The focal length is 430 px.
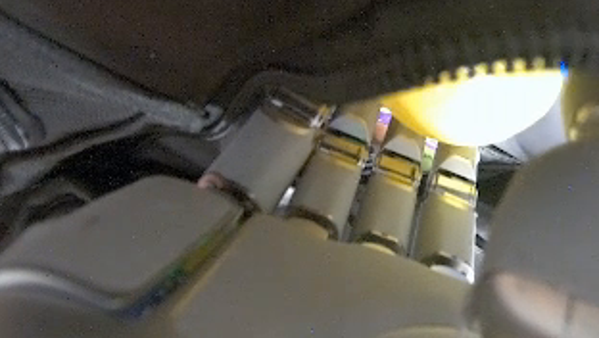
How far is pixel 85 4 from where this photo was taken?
0.10 metres

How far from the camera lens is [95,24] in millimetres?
104

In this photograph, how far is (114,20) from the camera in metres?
0.10

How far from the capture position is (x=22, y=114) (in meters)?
0.15

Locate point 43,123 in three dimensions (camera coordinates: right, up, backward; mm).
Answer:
(-78, 14, -163)

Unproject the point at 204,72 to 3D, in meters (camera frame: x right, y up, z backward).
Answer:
(-0.020, 0.020, -0.103)

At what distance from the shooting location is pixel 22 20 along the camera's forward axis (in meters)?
0.11

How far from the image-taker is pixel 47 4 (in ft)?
0.34

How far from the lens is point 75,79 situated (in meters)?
0.13

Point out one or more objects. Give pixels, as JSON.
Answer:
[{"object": "ball", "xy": [454, 100]}]

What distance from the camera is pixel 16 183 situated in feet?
0.72
